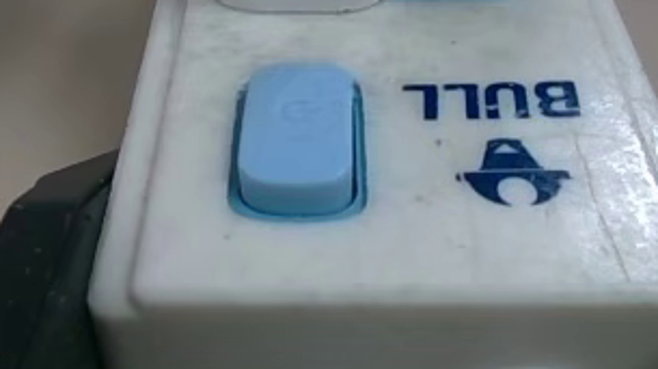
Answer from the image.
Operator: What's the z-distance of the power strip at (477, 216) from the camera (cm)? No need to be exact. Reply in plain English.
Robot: From the viewpoint of this photo, the power strip at (477, 216) is 8cm away.
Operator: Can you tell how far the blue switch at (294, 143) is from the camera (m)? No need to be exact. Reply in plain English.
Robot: Along the camera's viewing axis, the blue switch at (294, 143) is 0.08m out.
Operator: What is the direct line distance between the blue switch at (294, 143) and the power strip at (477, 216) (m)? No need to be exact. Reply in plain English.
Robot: Going straight from the blue switch at (294, 143) to the power strip at (477, 216) covers 0.02m.
